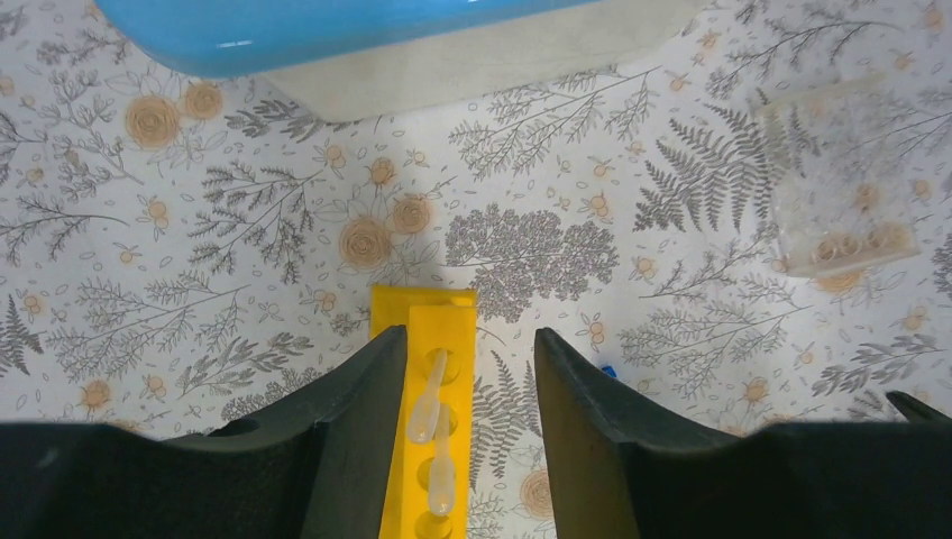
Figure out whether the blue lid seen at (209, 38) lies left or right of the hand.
left

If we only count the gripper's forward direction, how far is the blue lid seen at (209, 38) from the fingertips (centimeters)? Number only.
9.8

